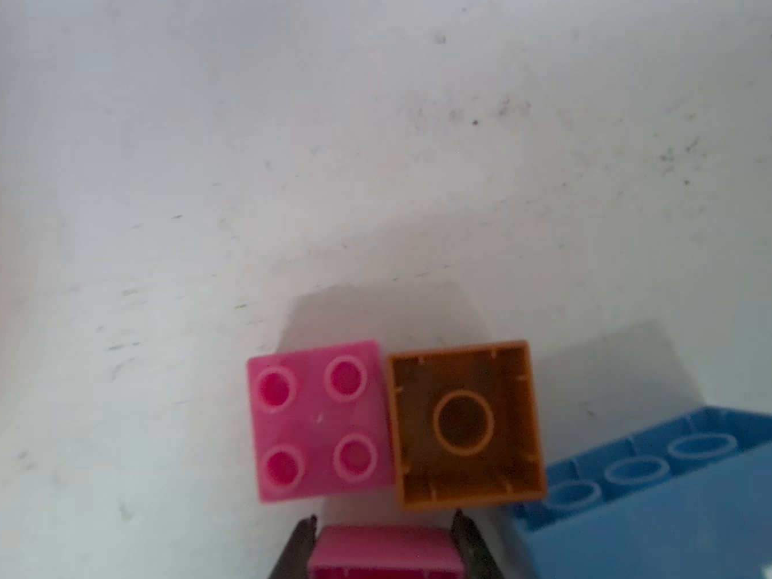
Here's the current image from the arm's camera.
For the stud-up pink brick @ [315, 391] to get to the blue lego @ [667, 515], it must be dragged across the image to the right.
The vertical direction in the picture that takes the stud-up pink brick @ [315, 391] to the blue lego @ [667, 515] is down.
